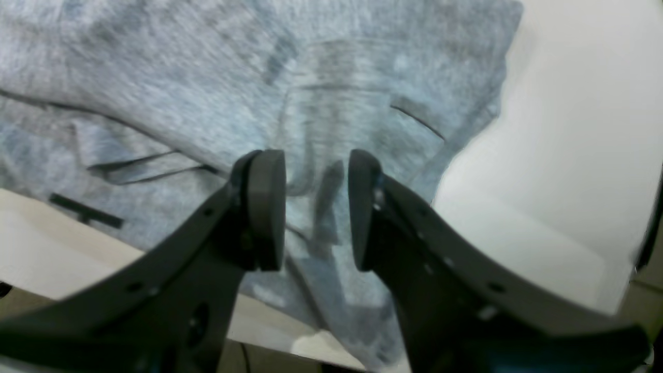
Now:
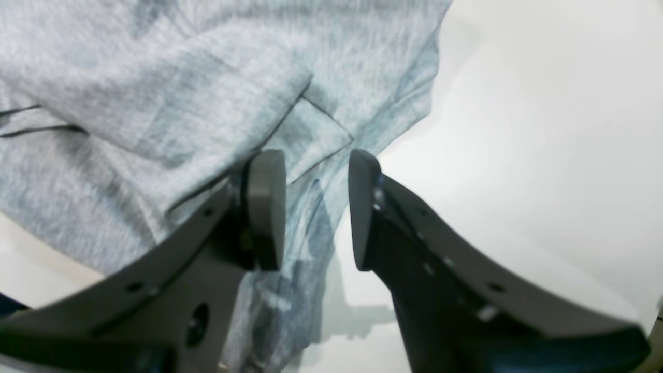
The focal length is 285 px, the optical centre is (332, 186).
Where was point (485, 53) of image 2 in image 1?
out of view
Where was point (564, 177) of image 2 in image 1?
[513, 119]
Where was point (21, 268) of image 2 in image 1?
out of view
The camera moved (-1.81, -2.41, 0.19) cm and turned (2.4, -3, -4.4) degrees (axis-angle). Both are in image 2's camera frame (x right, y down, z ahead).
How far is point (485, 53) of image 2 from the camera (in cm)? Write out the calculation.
Same point in image 1: out of view, so can't triangulate
Estimated depth ≈ 17.7 cm
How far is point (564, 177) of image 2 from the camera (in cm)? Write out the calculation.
Same point in image 1: (513, 119)
Lens distortion: small
Corrected for the turn = (513, 119) rotated by (-2.4, 3, 4.4) degrees = (537, 144)
Shift in y = 144 − 177 = -33 px
Pixels from centre = 144 − 186 = -42 px
Depth = (focal length × move down − pixels from centre × move ahead) / shift = (285 × (-2.41) − (-42) × 0.19) / (-33) = (-686.85 − (-7.98)) / (-33) = -678.87 / (-33) = 20.6 cm
